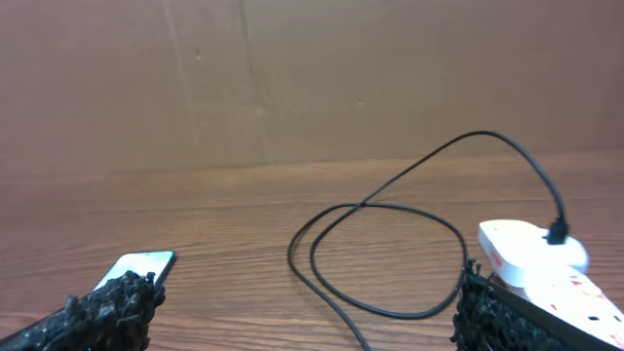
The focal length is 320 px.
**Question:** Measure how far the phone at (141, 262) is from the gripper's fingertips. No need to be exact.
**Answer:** About 0.38 m straight-line.

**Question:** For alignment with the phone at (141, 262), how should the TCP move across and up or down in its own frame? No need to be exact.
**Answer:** Shift 0.21 m to the left and 0.20 m down.

